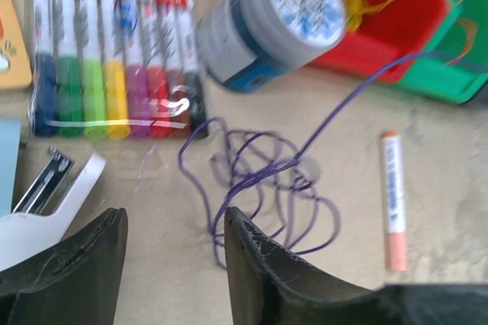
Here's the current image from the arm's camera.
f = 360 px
For the fingertips to be even with the pen at (67, 48), the arm must advance 0.083 m.
The off-center distance of the marker pack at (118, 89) from the gripper centerline is 0.032 m to the left.
The estimated depth of the marker pack from the camera is 0.190 m.
